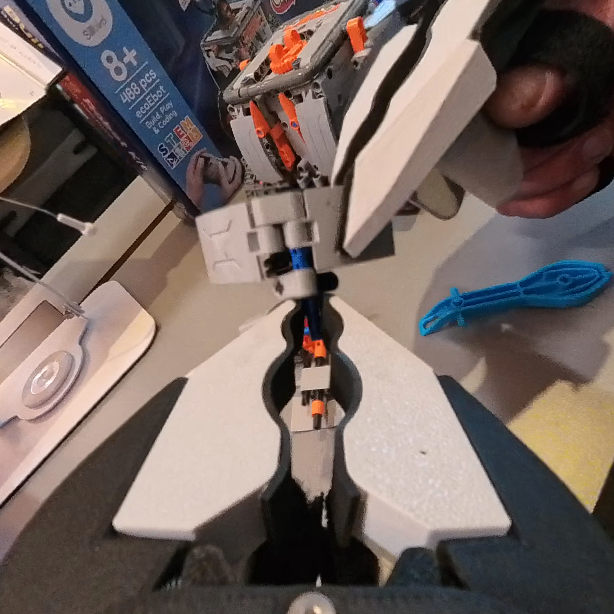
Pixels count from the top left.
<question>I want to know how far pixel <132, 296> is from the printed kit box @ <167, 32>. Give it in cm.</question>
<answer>24.4cm</answer>
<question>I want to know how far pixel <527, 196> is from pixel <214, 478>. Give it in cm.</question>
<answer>18.5cm</answer>
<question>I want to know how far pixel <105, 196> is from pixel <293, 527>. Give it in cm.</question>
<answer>152.6cm</answer>
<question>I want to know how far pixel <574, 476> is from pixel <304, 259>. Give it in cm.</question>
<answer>14.8cm</answer>
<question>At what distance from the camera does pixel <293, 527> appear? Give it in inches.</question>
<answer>7.9in</answer>
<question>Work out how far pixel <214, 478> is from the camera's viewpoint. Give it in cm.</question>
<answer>6.9cm</answer>
